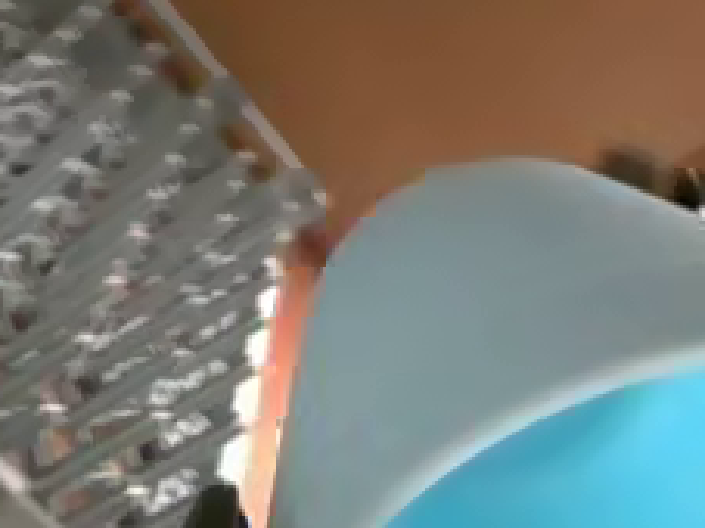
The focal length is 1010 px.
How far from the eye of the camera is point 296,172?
0.827 m

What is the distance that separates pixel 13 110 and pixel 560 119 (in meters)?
0.496

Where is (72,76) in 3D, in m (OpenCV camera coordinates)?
(-0.197, -0.132, 0.689)

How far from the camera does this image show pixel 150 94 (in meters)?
0.757

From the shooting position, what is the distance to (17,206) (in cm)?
58.9

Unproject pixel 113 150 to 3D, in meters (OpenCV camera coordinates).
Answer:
(-0.166, -0.079, 0.684)

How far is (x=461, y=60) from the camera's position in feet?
2.974

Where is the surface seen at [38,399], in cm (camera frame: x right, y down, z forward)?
(-16.8, 7.2, 53.5)

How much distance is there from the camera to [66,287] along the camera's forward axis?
58.8 centimetres

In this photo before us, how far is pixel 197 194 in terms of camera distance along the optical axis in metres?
0.737

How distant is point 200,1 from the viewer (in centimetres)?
91.5

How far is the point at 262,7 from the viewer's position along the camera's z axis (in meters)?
0.910

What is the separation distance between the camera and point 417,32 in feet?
2.960
